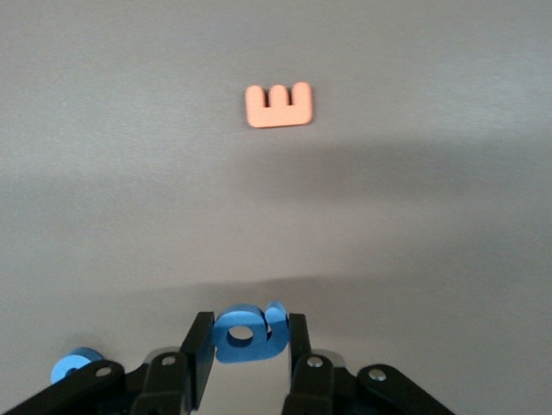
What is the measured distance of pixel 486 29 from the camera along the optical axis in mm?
177

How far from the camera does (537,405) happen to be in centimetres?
20.8

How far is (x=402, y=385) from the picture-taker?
10.4 cm

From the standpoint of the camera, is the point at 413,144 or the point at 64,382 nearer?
the point at 64,382

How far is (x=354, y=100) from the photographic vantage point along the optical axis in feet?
0.604

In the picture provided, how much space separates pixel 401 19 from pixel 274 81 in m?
0.070

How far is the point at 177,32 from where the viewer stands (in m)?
0.181

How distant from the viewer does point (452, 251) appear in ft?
0.640

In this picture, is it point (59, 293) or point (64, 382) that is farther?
point (59, 293)

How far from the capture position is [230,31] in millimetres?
181

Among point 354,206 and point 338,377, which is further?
point 354,206

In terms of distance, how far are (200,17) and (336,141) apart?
94 millimetres

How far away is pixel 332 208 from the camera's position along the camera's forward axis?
0.193m

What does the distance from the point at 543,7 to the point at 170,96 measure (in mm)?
190

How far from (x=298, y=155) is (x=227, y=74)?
0.056 metres

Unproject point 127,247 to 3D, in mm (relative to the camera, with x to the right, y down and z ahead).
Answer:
(-85, 23, 201)

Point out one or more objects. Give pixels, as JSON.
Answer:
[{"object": "blue letter", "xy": [248, 331]}]

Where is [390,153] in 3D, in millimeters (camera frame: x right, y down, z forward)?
(60, -29, 188)
